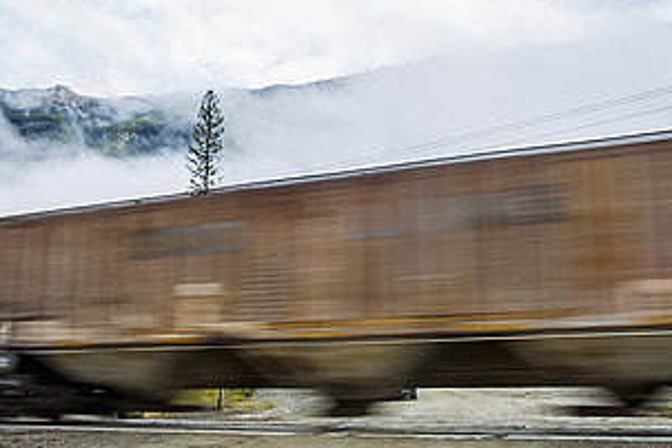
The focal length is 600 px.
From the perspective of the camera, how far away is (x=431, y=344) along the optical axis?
8983mm

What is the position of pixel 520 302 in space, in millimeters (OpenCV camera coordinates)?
(2672, 1163, 8507)

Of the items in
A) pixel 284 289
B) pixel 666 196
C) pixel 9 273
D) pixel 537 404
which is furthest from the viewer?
pixel 537 404

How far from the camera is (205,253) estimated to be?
10586 millimetres

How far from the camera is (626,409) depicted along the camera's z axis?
28.6 feet

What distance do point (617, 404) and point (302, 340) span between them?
5050 mm

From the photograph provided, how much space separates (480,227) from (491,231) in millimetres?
180

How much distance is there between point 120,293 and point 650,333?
8.71m

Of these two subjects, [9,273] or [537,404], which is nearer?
[9,273]

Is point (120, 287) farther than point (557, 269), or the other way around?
point (120, 287)

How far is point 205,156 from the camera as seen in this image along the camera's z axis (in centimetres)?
5142

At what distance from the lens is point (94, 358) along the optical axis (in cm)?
1100

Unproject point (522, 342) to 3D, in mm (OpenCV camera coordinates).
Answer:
(2708, 1741, 8477)

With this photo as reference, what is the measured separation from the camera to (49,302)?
11346 millimetres

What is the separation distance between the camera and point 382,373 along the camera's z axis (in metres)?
9.57

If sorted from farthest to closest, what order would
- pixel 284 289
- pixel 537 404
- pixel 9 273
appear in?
1. pixel 537 404
2. pixel 9 273
3. pixel 284 289

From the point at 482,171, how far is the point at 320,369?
4.13 m

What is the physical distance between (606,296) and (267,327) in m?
5.21

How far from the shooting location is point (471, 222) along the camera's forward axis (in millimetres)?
9050

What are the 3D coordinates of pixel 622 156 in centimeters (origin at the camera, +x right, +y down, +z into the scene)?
(412, -94, 856)

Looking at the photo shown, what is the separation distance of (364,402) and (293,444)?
1.94 metres

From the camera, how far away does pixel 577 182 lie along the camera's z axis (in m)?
8.69
